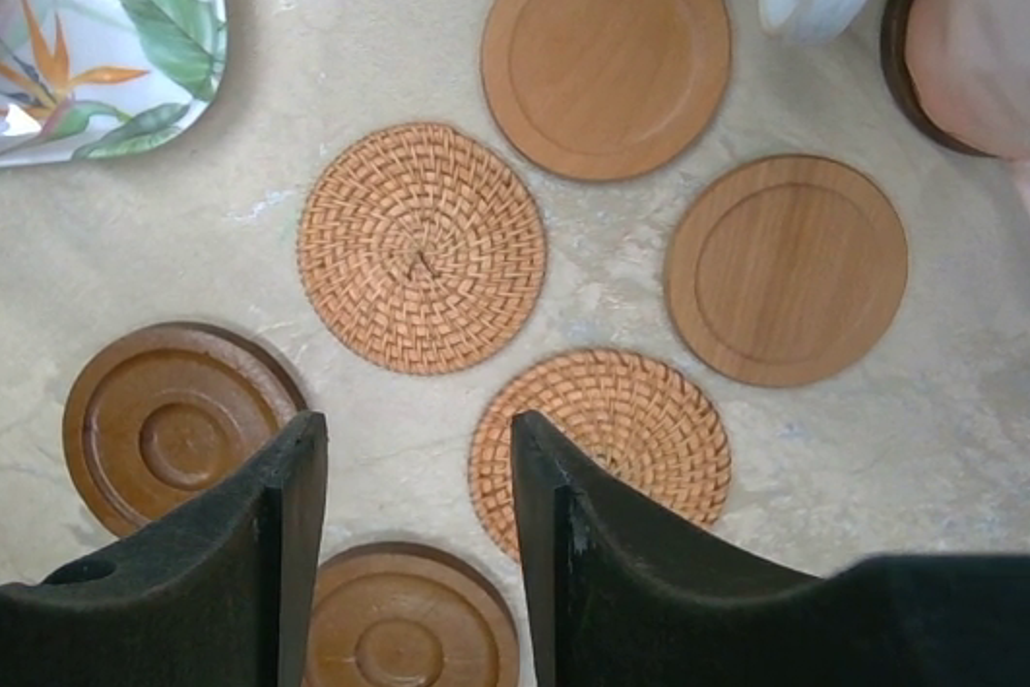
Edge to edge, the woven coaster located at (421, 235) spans 10 centimeters.
